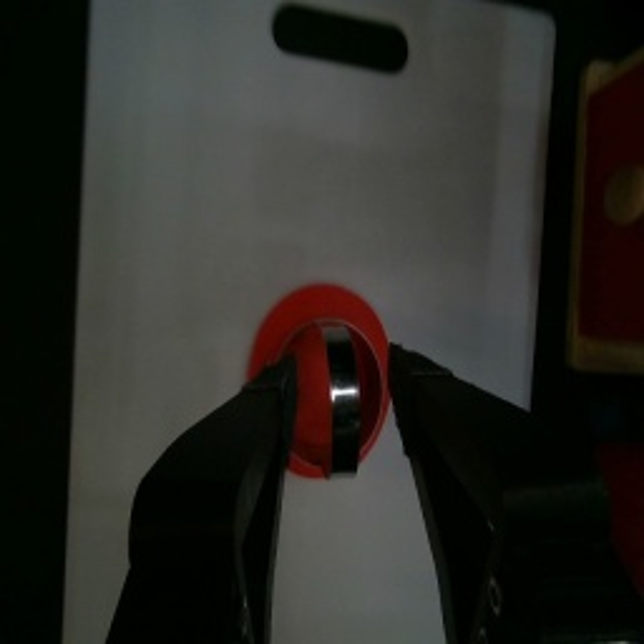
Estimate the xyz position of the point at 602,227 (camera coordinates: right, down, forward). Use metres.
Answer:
(0.191, -0.048, 0.263)

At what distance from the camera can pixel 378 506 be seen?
0.27 metres

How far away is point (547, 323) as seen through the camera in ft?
0.94

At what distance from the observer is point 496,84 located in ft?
0.94

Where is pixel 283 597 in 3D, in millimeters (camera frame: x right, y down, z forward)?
(-24, 136, 259)

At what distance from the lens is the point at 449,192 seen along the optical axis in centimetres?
28.0

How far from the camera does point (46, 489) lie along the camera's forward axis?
0.24 metres

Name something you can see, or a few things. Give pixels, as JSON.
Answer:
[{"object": "cutter", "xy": [335, 406]}]

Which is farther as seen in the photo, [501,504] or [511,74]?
[511,74]

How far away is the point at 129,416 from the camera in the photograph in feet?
0.81

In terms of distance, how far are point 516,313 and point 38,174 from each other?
0.33m

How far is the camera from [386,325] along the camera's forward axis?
0.890 feet

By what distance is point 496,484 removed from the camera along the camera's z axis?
0.07 metres

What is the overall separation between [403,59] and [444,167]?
0.208ft

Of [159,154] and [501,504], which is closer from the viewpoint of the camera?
[501,504]

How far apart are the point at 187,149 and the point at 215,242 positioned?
4.8cm
